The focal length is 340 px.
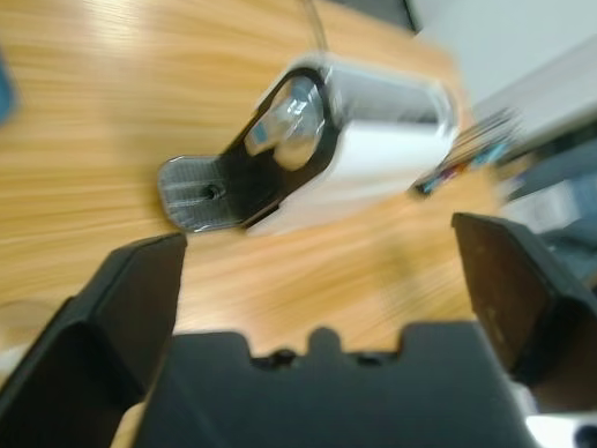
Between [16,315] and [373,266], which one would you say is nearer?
[16,315]

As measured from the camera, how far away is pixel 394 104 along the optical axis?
0.311 metres

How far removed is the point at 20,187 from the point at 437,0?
2.862 m

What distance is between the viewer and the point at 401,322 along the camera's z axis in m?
0.579

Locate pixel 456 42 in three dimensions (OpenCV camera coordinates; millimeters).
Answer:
(1032, -1179, 2314)

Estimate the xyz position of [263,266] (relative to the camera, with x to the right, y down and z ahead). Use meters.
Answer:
(-0.045, 0.054, 0.440)

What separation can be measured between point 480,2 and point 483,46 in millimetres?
275

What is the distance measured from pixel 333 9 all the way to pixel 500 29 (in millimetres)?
1917

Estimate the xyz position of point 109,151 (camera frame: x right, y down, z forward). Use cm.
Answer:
(-19.4, -7.3, 36.9)

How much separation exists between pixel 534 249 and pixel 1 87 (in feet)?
1.403

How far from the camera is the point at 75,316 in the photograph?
0.071 metres

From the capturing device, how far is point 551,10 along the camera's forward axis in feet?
6.097

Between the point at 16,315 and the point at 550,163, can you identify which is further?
the point at 550,163

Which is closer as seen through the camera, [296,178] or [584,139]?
[296,178]

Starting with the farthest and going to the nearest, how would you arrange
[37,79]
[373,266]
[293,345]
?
[373,266], [293,345], [37,79]

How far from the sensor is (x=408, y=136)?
0.324m

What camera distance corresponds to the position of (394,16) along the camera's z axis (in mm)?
2617

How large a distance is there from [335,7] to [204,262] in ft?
1.968

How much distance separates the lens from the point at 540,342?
0.073 metres

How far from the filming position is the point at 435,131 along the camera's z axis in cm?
35.5

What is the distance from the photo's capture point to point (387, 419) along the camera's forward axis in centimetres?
4.2

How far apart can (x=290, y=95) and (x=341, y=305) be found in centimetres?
31.9

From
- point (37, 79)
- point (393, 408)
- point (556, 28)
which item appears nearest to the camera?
point (393, 408)
